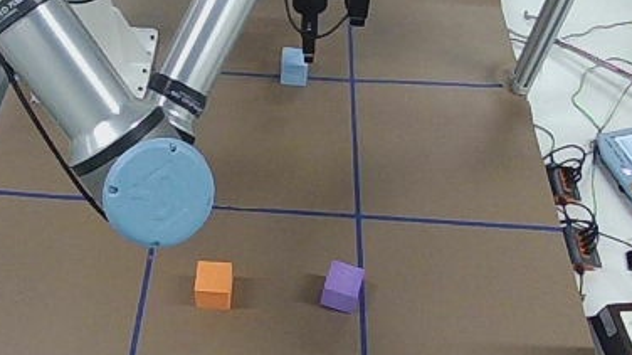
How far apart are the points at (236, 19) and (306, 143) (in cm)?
59.3
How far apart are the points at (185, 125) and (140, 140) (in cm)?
17.4
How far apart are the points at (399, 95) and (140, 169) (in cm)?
98.3
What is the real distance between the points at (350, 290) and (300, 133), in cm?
42.9
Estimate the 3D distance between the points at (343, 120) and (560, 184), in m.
0.498
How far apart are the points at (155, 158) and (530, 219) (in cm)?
90.0
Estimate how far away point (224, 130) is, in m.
1.370
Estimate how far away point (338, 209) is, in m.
1.245
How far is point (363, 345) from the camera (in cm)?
107.6
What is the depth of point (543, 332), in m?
1.089
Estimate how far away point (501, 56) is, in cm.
150.7
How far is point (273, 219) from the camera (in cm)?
122.9
